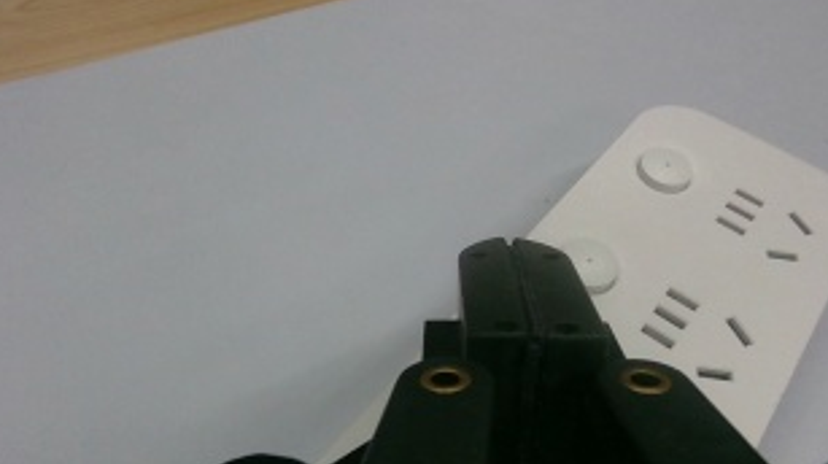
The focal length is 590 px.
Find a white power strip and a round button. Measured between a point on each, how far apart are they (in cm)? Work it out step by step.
White power strip: pixel (702, 227), depth: about 14.8 cm
Round button: pixel (662, 163), depth: about 15.7 cm
Offset in the image plane: about 2.0 cm
Depth offset = 15.7 - 14.8 = 0.9 cm
Straight-line distance = sqrt(offset in the image plane^2 + depth offset^2) = sqrt(2.0^2 + 0.9^2) = 2.2 cm
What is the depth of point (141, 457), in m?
0.14
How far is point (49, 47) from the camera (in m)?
0.24
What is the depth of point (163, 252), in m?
0.17
